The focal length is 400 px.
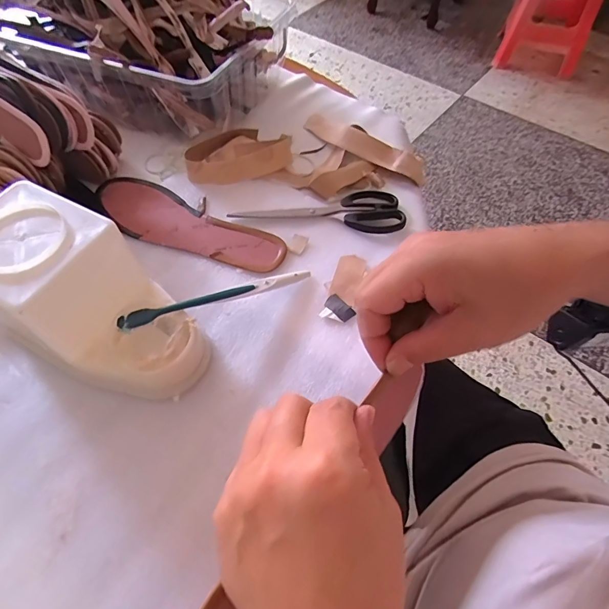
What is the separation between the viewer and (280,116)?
1.954 ft

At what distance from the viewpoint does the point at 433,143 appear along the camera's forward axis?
1.588 m

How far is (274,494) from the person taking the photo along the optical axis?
0.581 ft

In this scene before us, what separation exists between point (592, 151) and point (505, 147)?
1.168ft

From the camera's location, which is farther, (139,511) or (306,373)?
(306,373)

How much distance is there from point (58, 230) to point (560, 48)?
2.393 metres

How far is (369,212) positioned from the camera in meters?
0.467

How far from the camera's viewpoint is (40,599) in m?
0.274

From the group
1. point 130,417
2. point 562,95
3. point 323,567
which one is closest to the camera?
point 323,567

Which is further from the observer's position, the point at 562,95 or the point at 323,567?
the point at 562,95

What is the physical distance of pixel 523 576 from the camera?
12.05 inches

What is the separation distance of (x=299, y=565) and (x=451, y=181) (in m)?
1.502

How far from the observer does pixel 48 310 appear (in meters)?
0.286

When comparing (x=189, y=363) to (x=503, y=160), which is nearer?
(x=189, y=363)

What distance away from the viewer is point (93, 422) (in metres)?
0.335

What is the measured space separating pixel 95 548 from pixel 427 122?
1899mm

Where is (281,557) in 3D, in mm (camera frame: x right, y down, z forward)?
(-10, 107, 169)

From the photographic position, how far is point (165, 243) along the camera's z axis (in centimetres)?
44.1

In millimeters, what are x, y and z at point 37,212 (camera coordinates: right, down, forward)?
(-209, -72, 312)

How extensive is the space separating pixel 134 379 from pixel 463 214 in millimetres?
1350

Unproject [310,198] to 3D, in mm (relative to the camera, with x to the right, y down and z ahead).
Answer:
(7, -129, 487)

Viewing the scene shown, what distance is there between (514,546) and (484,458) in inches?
5.76

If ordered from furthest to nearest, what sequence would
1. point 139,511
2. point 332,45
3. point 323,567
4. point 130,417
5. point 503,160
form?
1. point 332,45
2. point 503,160
3. point 130,417
4. point 139,511
5. point 323,567
